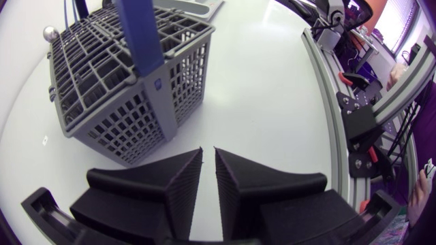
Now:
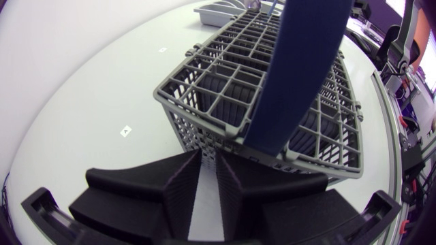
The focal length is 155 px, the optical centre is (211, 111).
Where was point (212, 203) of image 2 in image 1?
hidden
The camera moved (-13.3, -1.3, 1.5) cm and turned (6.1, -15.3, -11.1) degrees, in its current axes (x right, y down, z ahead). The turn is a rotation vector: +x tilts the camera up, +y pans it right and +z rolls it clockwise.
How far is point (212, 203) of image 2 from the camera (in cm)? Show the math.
Match in image 1: hidden, so can't triangulate
Depth ~ 15.5 cm
